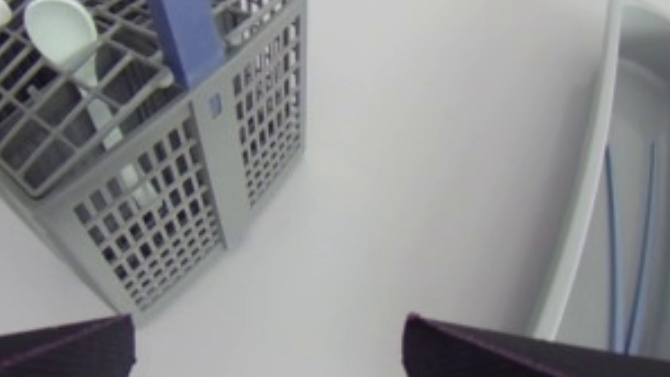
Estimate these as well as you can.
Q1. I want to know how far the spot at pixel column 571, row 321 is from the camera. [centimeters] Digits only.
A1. 24.5

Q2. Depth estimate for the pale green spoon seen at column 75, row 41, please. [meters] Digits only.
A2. 0.159

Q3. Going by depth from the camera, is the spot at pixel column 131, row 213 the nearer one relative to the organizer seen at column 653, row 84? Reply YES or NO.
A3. YES.

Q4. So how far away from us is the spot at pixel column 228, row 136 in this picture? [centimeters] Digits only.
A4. 19.6

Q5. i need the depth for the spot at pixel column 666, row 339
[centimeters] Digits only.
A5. 21.7

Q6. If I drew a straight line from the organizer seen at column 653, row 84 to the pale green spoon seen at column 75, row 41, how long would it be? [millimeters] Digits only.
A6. 409

